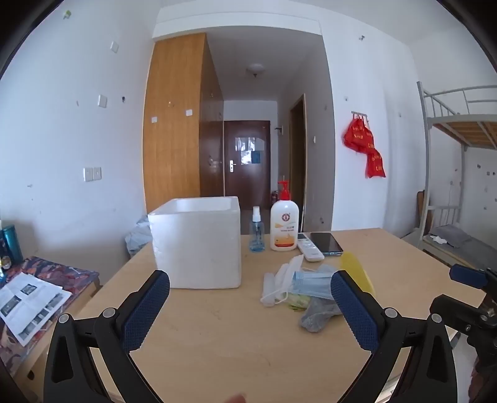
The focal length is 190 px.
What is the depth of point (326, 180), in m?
1.852
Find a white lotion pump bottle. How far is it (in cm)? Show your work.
Location: (283, 232)
Opposite edges: (283, 251), (285, 180)
Span in pixels = √((285 − 283)² + (251 − 180)²) = 71 px
Actual span ≈ 19.9 cm
Depth = focal length × actual span / span in pixels = 190 × 19.9 / 71 = 53.3 cm
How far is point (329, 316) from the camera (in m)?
0.257
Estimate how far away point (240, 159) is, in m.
4.126
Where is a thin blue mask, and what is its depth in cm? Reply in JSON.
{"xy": [306, 283], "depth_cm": 29.3}
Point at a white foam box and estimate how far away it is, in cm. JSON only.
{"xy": [195, 234], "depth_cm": 33.4}
